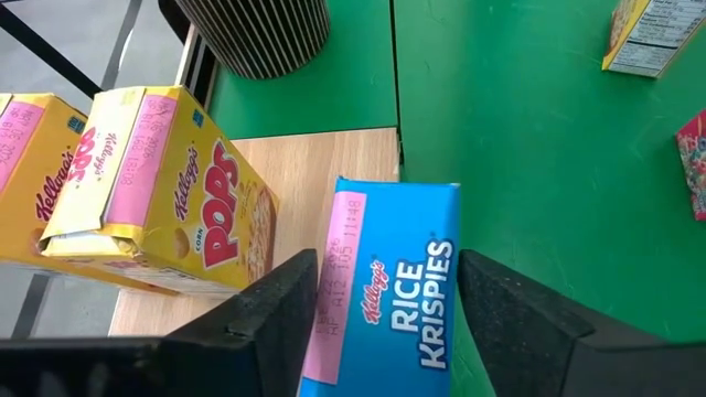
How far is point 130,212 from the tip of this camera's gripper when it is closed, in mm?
90

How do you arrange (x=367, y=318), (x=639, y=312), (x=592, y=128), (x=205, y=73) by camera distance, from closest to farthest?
(x=367, y=318) → (x=639, y=312) → (x=592, y=128) → (x=205, y=73)

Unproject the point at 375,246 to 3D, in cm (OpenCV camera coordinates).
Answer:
(0.6, 1.3, 10.3)

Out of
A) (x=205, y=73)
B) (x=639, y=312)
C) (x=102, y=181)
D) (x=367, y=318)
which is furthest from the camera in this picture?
(x=205, y=73)

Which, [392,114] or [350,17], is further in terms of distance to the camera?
[350,17]

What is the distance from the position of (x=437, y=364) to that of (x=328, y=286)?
3.5 cm

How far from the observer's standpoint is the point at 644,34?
0.865 feet

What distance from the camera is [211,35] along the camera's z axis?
1.048ft

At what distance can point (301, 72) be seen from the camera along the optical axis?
0.35 meters

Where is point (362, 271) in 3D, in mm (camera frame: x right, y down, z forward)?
(2, 20, 100)

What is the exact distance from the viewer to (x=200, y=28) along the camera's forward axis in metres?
0.32

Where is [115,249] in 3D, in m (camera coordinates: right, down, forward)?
(-0.082, 0.016, 0.121)

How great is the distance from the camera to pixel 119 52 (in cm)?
160.6

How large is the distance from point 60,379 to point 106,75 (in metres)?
1.95

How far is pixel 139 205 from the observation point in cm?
12.4

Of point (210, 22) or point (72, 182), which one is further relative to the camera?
point (210, 22)

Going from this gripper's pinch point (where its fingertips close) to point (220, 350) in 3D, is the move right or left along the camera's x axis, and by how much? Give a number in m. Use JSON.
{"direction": "left", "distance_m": 0.028}

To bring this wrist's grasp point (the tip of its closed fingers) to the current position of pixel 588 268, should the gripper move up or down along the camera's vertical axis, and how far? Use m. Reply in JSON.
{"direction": "down", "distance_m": 0.028}

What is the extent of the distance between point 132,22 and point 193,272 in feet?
6.58

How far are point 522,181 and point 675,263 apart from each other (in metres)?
0.11

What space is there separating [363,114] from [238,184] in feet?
0.55

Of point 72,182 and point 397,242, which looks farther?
point 72,182

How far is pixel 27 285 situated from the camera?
126.6cm

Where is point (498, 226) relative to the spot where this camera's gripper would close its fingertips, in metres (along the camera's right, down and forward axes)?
(0.097, 0.000, 0.159)

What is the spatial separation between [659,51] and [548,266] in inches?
7.40

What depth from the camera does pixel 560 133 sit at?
11.38 inches

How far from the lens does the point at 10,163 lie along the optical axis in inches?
5.62
